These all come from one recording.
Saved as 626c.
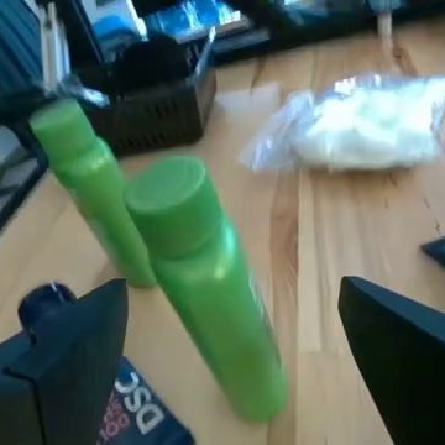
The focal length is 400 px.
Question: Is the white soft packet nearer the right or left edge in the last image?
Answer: right

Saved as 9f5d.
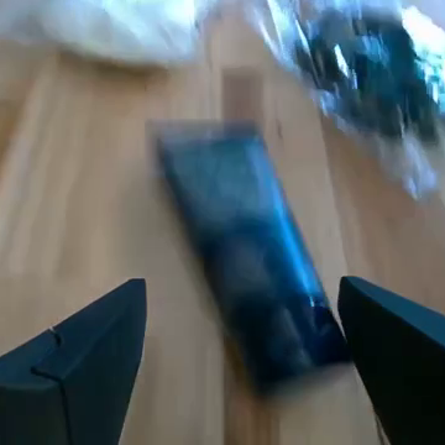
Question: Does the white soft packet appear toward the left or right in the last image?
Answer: left

